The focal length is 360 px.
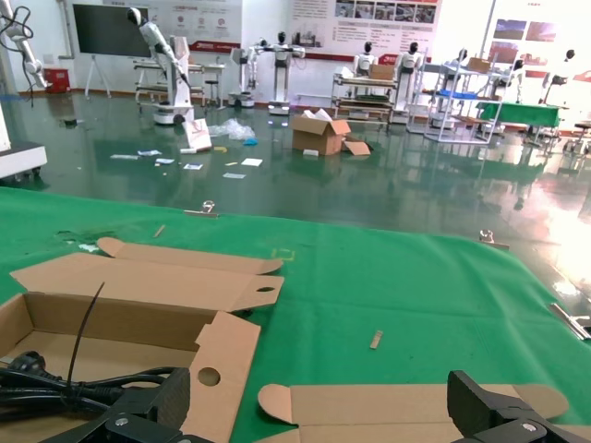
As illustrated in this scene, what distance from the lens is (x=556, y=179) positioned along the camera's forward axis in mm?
3757

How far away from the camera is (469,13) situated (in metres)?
4.924

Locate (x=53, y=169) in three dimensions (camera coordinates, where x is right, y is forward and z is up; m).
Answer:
(-2.083, 3.053, 0.466)

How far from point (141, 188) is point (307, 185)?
1365 mm

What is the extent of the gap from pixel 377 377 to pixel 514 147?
17.747 feet

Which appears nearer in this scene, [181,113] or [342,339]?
[342,339]

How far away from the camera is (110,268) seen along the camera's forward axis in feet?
1.686

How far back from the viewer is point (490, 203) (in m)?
3.066

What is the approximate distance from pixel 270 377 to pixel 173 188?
2727 mm

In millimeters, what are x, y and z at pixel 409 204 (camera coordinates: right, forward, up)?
(919, 2969, 160)

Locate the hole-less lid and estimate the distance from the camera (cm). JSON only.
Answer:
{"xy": [397, 407], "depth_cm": 35.6}

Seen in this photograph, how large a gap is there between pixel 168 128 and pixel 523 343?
4.707 meters

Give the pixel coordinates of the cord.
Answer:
(55, 388)

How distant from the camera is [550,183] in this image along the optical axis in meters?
3.653

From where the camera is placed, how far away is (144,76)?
543.7 cm

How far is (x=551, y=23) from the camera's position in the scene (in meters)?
4.751

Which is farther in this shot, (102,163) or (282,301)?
(102,163)

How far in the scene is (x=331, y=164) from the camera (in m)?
3.791
